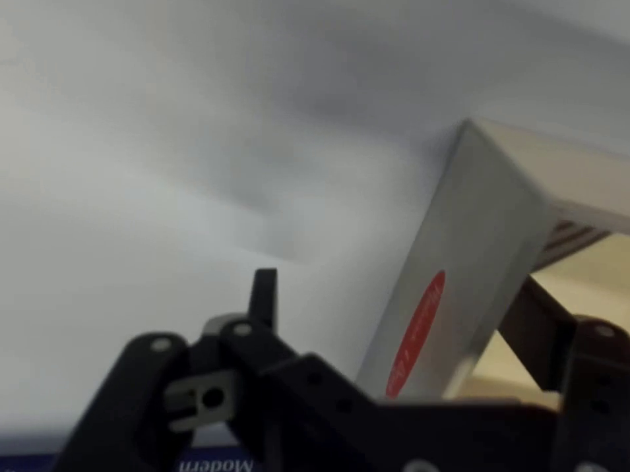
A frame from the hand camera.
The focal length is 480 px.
> How far back from the lens is point x=601, y=103?
Point x=601, y=103 is at a depth of 6.2 inches.
> how far behind point x=499, y=432, depth-wise, is point x=466, y=308?
Compared with point x=499, y=432, point x=466, y=308 is farther from the lens by 1.5 inches.
> What is the true 3D distance from point x=26, y=449 to point x=466, y=308?
The straight-line distance between point x=26, y=449 and point x=466, y=308 is 9.0 inches.
> Who is nearer to the camera, point x=441, y=159 or point x=26, y=449?
Of point x=441, y=159 and point x=26, y=449, the lower depth value goes to point x=441, y=159.
> Taking point x=153, y=370 as the reference, how far behind it is point x=117, y=157 in depth?
The depth offset of point x=117, y=157 relative to point x=153, y=370 is 2.4 inches.
